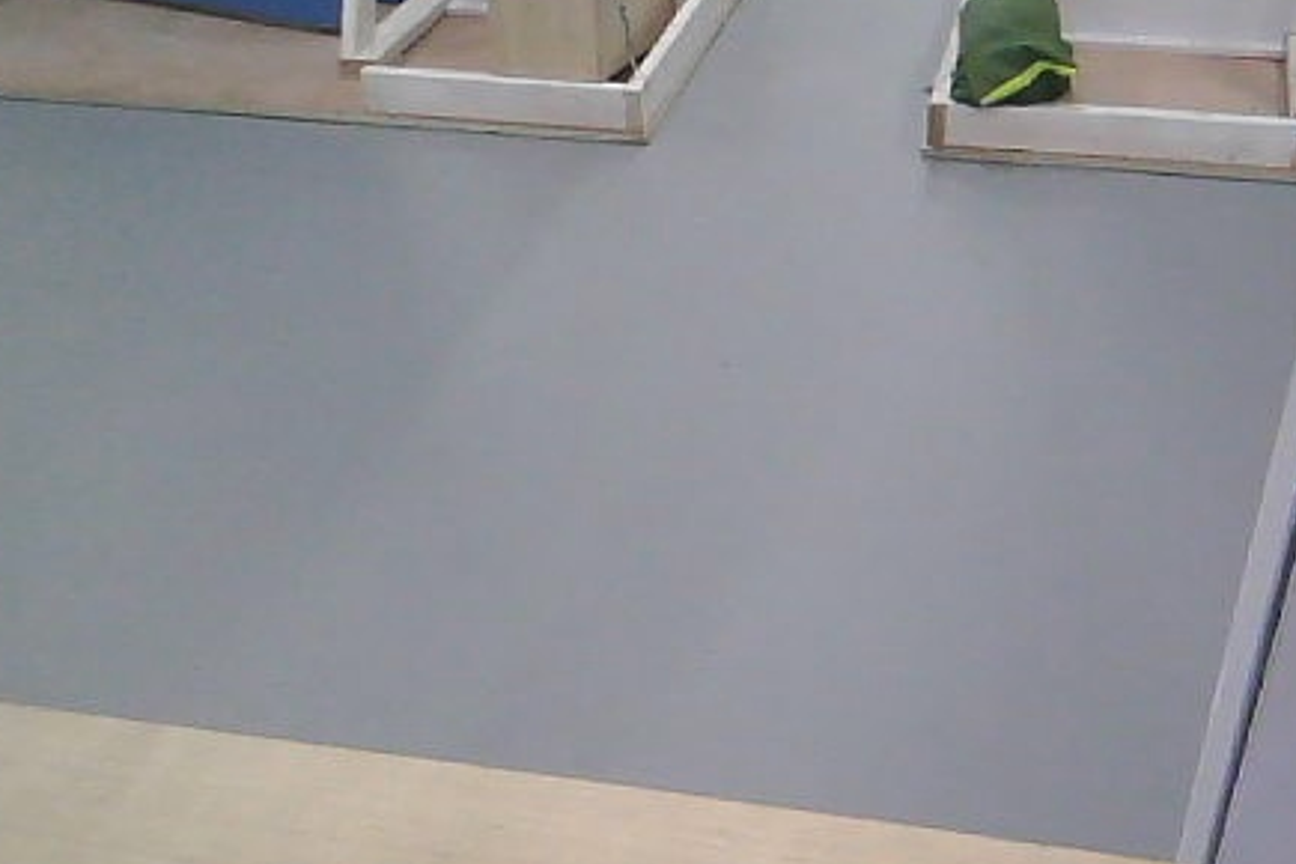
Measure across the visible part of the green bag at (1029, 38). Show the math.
Real size ≈ 19.4 cm
Edge pixels: (961, 31), (1068, 43)
Size in pixels = √((1068 - 961)² + (43 - 31)²) = 108 px
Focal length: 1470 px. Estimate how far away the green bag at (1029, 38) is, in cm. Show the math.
Distance from the camera = focal length × real size / size in pixels = 1470 × 19.4 / 108 = 264.1 cm
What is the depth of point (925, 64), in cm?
298.8
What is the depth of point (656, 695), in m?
1.58
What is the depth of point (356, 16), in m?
2.87
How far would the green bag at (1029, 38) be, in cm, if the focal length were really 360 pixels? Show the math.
Distance from the camera = focal length × real size / size in pixels = 360 × 19.4 / 108 = 64.7 cm
